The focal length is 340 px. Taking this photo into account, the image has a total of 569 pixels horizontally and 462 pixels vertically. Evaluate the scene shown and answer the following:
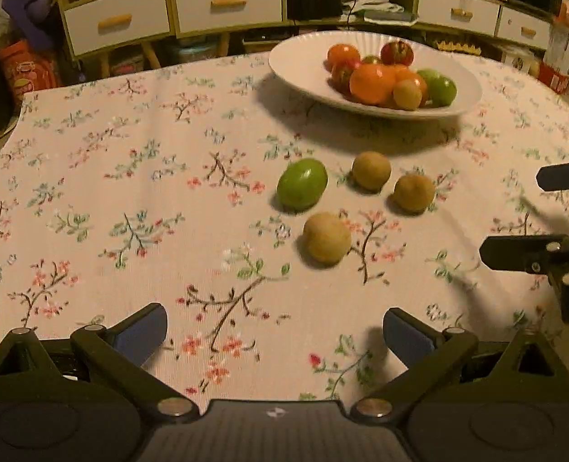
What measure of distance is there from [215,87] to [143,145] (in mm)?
116

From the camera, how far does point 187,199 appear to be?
220 mm

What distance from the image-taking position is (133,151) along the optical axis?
0.26 meters

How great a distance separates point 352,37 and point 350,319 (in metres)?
0.34

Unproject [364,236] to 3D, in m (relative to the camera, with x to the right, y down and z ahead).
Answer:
(0.048, 0.004, 0.200)

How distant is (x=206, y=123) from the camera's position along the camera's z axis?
284 millimetres

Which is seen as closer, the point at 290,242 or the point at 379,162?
the point at 290,242

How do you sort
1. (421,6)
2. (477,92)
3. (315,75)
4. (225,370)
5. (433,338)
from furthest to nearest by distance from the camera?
(421,6) > (315,75) > (477,92) > (225,370) > (433,338)

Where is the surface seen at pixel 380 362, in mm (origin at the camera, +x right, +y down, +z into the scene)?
(46, 63, 148)

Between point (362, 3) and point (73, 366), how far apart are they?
138.4 centimetres

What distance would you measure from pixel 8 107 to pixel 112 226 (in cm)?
136.8

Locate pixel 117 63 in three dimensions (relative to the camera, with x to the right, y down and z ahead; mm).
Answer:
(-616, -626, 1035)

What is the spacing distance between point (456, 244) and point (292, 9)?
45.21 inches

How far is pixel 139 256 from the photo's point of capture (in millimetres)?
189

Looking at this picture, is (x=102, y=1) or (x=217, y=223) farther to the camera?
(x=102, y=1)

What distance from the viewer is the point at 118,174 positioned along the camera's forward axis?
0.785 feet

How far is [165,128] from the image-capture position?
0.919 feet

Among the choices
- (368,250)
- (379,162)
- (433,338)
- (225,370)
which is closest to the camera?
(433,338)

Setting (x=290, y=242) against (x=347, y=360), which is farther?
(x=290, y=242)

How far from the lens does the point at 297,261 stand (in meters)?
0.19

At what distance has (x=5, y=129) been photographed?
3.233 ft

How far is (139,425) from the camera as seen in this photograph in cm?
5.1

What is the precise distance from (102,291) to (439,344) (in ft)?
0.56
